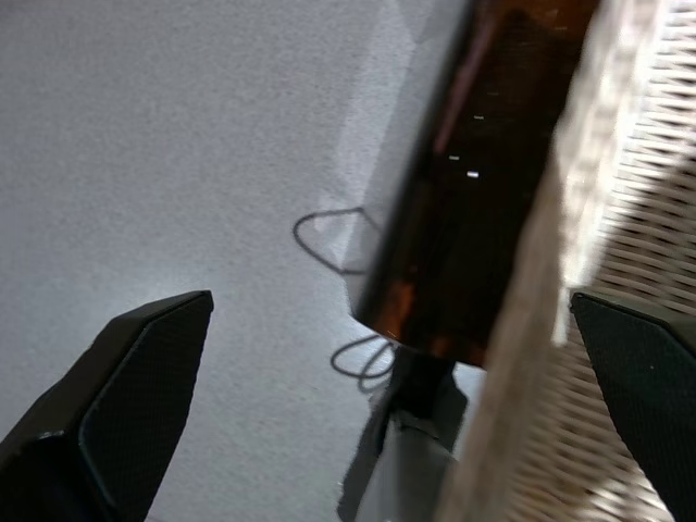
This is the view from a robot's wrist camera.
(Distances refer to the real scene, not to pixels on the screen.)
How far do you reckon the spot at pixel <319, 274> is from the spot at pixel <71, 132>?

From the spot at pixel <319, 274> to the spot at pixel <71, 132> it is 358 millimetres.

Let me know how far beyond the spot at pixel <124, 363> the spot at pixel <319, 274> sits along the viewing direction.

Measured from the camera, the spot at pixel <319, 274> sits behind the spot at pixel <124, 363> by 443 millimetres.

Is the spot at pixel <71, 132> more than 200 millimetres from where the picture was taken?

yes

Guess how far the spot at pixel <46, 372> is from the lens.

The range from the camera to the spot at pixel <46, 372> is 546 millimetres.

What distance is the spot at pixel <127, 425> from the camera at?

The spot at pixel <127, 425> is at a depth of 72 millimetres.

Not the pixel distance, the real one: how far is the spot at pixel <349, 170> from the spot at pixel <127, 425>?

As the crow flies, the spot at pixel <349, 170> to the spot at pixel <127, 425> is 447 millimetres.

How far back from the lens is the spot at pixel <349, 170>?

The distance from the camera to the spot at pixel <349, 170> is 495 millimetres.

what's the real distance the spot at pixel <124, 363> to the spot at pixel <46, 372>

Between the spot at pixel <124, 363> and the spot at pixel <46, 372>, the distance is 600 millimetres.

